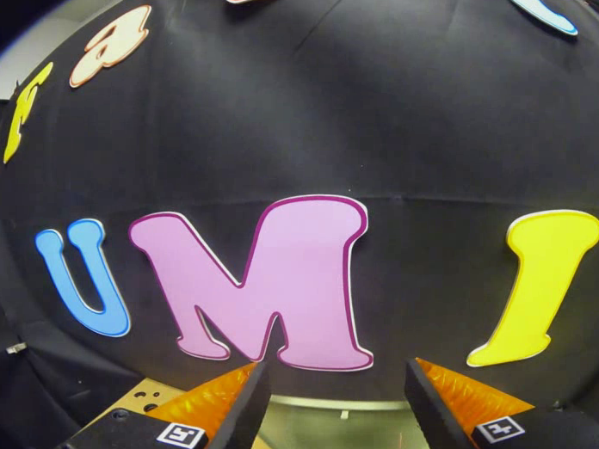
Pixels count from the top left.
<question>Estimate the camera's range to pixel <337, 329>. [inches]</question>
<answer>Roughly 13.4 inches from the viewpoint.</answer>
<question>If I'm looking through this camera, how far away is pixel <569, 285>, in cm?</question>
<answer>Maybe 23.1 centimetres.</answer>
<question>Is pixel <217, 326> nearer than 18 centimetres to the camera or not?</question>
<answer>No</answer>
